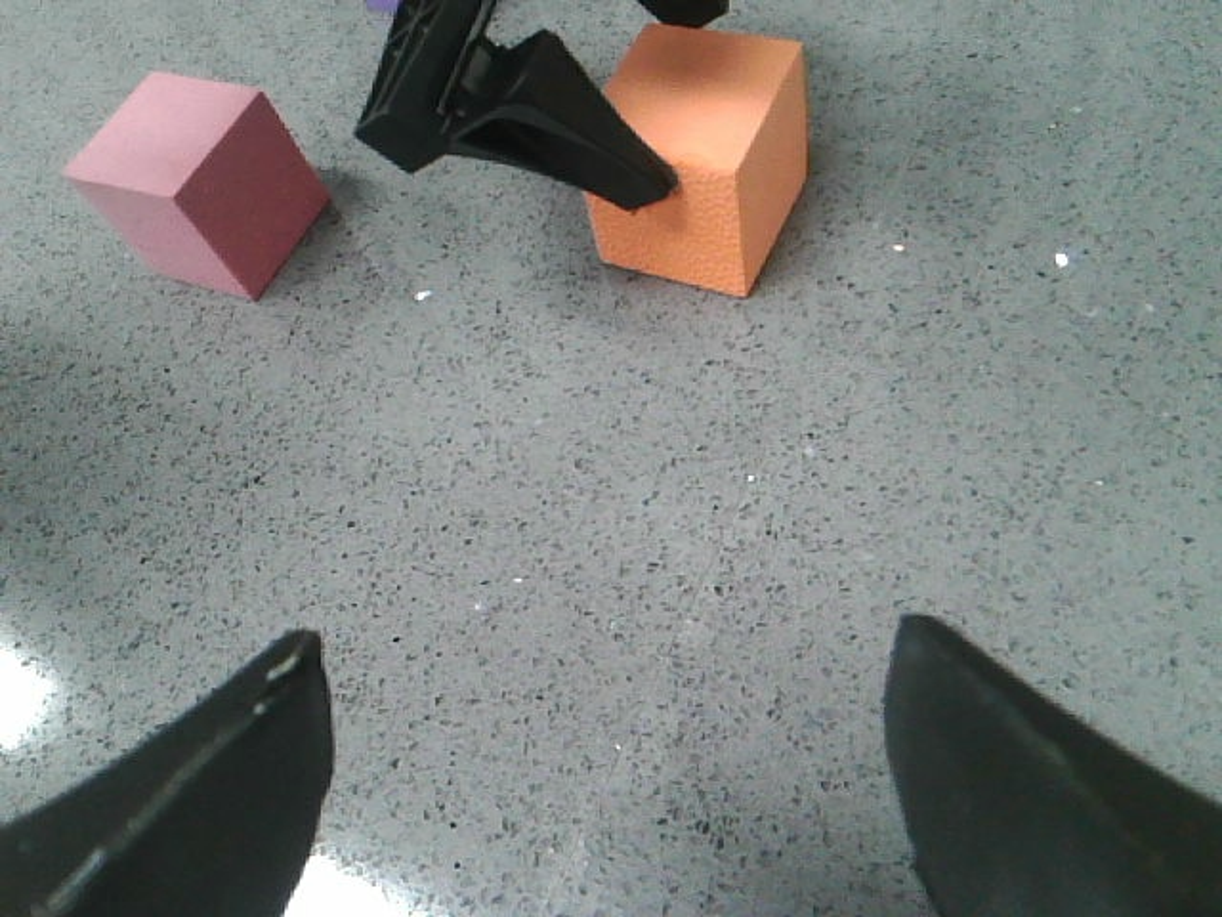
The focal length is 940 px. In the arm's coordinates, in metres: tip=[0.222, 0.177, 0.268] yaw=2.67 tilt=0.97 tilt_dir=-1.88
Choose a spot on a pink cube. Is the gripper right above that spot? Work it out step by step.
Pink cube: at (193, 170)
Going straight down, the gripper lands at: (768, 892)
Error right in the image ≈ -0.175 m
Error up in the image ≈ 0.235 m
Image right, in the arm's axes = (cos(yaw), sin(yaw)) = (cos(2.67), sin(2.67)) = (-0.891, 0.454)
Image up, in the arm's axes = (-sin(yaw), cos(yaw)) = (-0.454, -0.891)
Move = error right * image right + error up * image up = -0.175 * (-0.891, 0.454) + 0.235 * (-0.454, -0.891) = (0.049, -0.289) m
New position = tip + move = (0.222, 0.177) + (0.049, -0.289) = (0.271, -0.112) m
Length of the move = sqrt(0.049^2 + (-0.289)^2) = 0.293 m
Lined up (within 0.02 m)? 0.293 >= 0.02, so no
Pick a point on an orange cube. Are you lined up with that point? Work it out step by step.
Orange cube: at (715, 100)
Going straight down, the gripper lands at: (768, 892)
Error right in the image ≈ 0.014 m, after correcting for the viewing angle (in raw pixels, the point is left of the landing spot)
Error up in the image ≈ 0.225 m
Image right, in the arm's axes = (cos(yaw), sin(yaw)) = (cos(2.67), sin(2.67)) = (-0.891, 0.454)
Image up, in the arm's axes = (-sin(yaw), cos(yaw)) = (-0.454, -0.891)
Move = error right * image right + error up * image up = 0.014 * (-0.891, 0.454) + 0.225 * (-0.454, -0.891) = (-0.115, -0.194) m
New position = tip + move = (0.222, 0.177) + (-0.115, -0.194) = (0.107, -0.017) m
Length of the move = sqrt((-0.115)^2 + (-0.194)^2) = 0.226 m
Lined up (within 0.02 m)? 0.226 >= 0.02, so no
